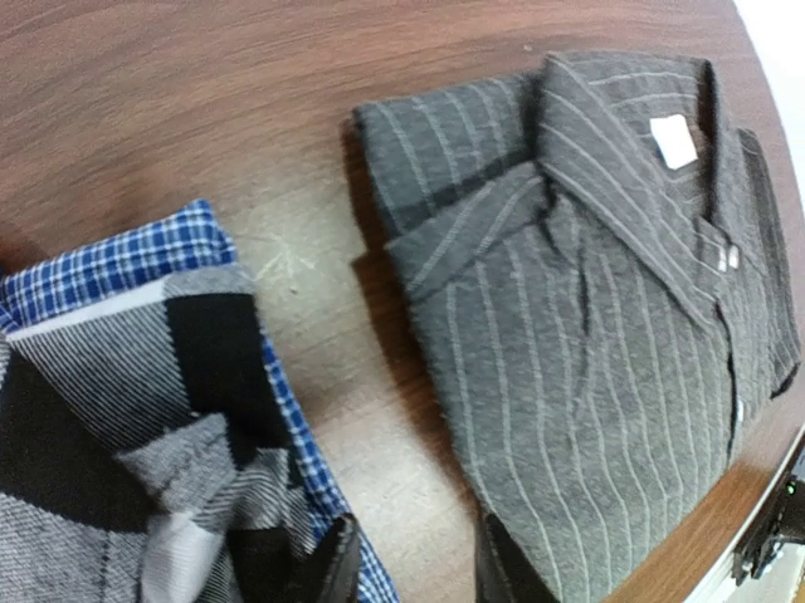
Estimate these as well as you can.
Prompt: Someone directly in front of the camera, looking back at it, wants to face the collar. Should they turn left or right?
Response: Left

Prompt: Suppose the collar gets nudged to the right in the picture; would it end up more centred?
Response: No

